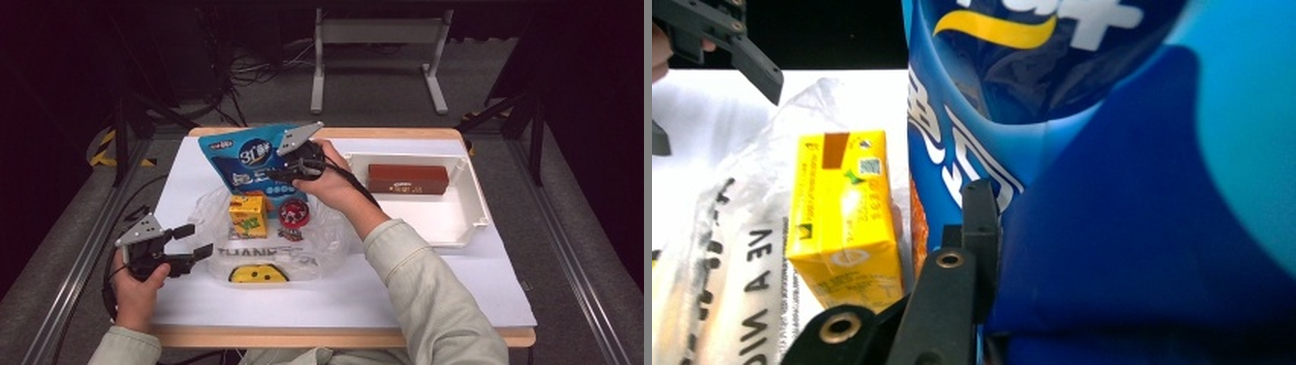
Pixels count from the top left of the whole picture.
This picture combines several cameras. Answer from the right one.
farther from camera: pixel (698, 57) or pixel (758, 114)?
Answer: Pixel (758, 114)
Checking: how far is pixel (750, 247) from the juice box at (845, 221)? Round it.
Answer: 14 centimetres
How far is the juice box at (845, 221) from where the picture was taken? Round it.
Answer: 13 centimetres
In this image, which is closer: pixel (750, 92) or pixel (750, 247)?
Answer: Pixel (750, 247)
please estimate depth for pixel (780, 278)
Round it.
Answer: 22 centimetres
